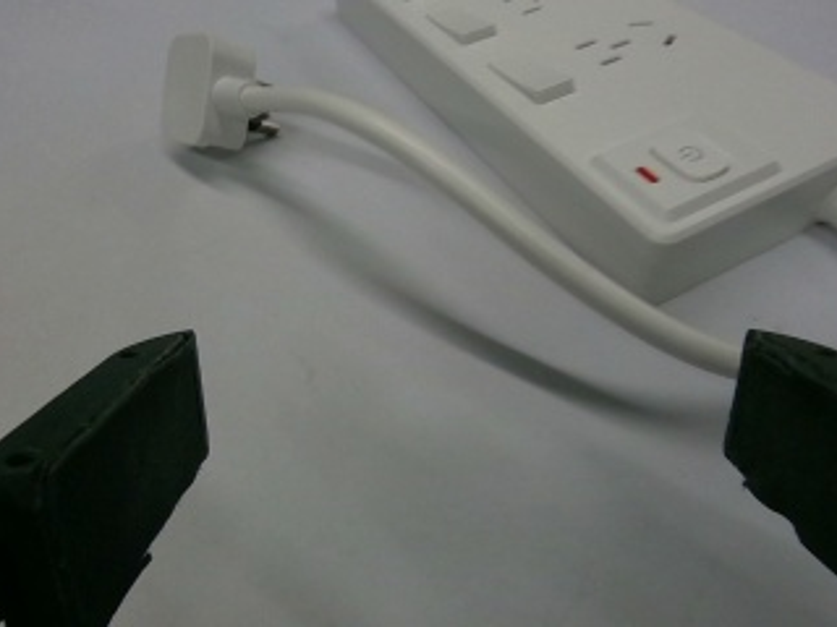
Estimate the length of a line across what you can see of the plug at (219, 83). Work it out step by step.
Actual size ~ 3.3 cm
Edge pixels: (219, 40), (219, 147)
Size in pixels = 147 - 40 = 107 px
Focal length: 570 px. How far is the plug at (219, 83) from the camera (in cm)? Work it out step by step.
Depth = focal length * actual size / size in pixels = 570 * 3.3 / 107 = 17.6 cm
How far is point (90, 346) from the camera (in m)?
0.16
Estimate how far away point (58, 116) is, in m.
0.24
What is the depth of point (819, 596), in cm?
10.4
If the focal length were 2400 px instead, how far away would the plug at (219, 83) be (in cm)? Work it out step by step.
Depth = focal length * actual size / size in pixels = 2400 * 3.3 / 107 = 74.0 cm
